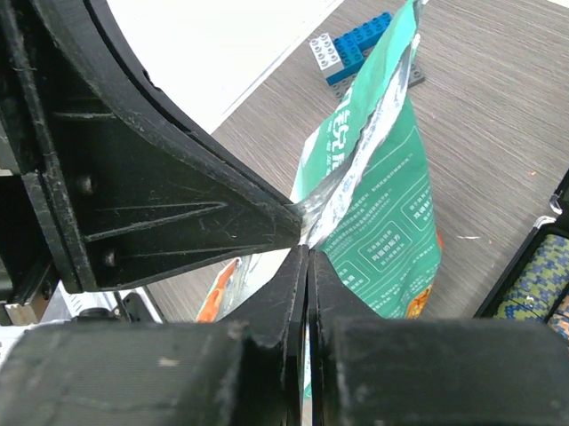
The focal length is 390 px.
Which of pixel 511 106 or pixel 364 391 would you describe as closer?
pixel 364 391

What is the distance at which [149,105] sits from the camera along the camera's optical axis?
126mm

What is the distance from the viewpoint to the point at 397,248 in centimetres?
25.9

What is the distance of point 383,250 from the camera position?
25.4 cm

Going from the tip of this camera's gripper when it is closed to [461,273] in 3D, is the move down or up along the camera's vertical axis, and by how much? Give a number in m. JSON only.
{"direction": "down", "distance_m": 0.053}

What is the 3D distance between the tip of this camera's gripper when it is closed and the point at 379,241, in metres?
0.114

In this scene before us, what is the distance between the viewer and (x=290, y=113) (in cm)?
61.8

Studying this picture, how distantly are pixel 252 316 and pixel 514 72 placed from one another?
551mm

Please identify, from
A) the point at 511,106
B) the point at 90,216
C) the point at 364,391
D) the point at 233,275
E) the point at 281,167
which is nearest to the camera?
the point at 364,391

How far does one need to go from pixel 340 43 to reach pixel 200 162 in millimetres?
524

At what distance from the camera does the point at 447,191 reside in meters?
0.470

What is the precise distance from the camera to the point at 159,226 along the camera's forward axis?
0.485 feet

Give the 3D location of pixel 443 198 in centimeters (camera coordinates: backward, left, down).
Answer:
(-46.9, -20.0, -1.8)

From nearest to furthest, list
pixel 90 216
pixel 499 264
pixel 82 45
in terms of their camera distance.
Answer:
pixel 82 45 < pixel 90 216 < pixel 499 264

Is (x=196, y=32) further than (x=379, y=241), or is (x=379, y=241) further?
(x=196, y=32)

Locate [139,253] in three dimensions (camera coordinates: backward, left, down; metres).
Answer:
(-0.150, 0.055, 0.015)

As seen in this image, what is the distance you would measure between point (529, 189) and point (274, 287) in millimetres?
441

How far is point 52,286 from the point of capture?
130mm

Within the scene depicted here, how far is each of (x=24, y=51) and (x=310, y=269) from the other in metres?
0.094

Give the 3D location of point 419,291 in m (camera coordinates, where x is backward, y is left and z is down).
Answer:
(-0.304, -0.109, 0.064)

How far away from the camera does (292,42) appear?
2.239 feet

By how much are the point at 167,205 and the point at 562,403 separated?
13.3 centimetres

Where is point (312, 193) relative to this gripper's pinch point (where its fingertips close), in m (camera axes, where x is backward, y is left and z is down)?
(-0.012, -0.003, -0.026)

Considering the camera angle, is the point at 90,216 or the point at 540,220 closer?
the point at 90,216

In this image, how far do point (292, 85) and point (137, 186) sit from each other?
21.38 inches

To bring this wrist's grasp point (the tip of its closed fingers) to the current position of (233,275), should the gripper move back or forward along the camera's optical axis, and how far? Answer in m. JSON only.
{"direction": "forward", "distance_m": 0.097}

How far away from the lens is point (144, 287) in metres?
0.615
